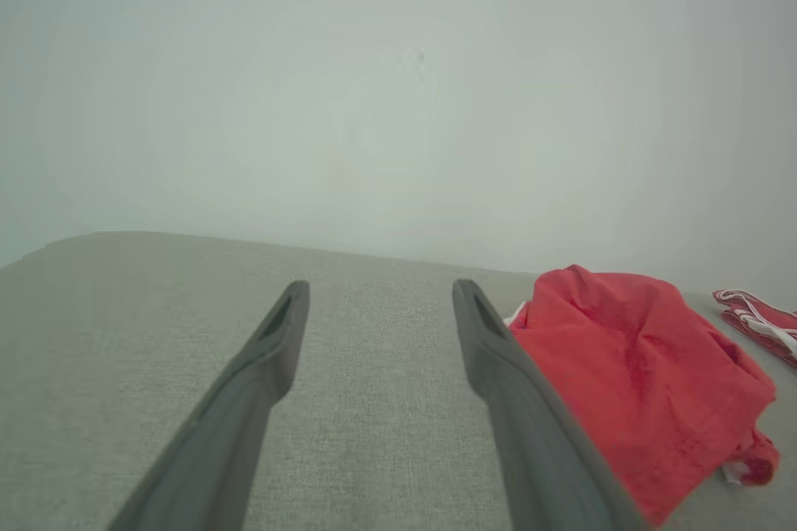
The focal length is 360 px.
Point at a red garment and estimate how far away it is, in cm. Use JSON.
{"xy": [663, 388], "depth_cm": 19.7}
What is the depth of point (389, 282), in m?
0.387
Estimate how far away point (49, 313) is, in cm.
27.8
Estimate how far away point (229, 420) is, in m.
0.066
